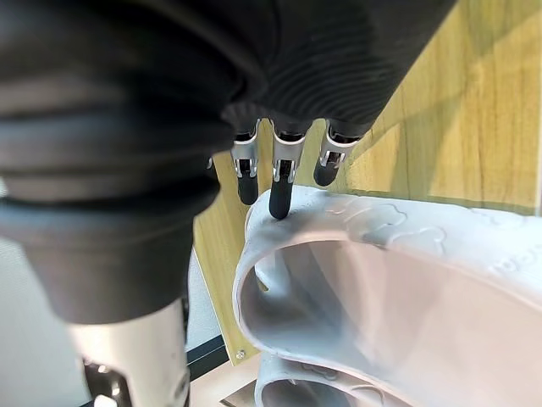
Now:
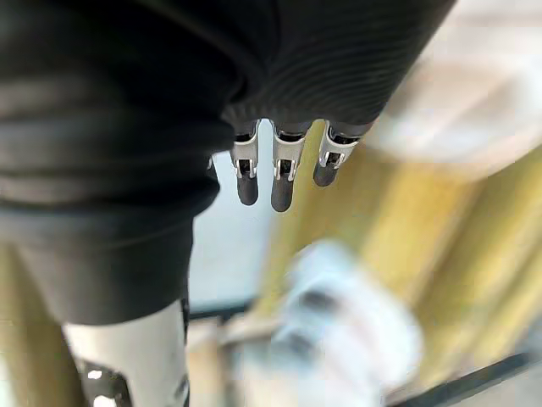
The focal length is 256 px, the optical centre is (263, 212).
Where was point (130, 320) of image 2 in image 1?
on the gripper
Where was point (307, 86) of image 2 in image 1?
on the gripper
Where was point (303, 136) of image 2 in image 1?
on the gripper
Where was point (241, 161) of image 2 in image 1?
on the gripper
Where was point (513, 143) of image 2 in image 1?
out of view
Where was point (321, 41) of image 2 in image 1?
on the gripper
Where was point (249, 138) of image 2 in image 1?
on the gripper
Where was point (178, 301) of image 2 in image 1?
on the gripper
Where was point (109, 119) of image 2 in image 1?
on the gripper
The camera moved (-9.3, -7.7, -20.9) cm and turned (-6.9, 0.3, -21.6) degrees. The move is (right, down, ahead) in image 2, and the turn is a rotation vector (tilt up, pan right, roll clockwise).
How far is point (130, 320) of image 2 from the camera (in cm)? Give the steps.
Match in image 1: it moves with the camera, so can't triangulate
Estimated depth ~ 5.4 cm
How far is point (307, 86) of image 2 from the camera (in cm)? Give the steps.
Match in image 1: it moves with the camera, so can't triangulate
Estimated depth ~ 6.4 cm
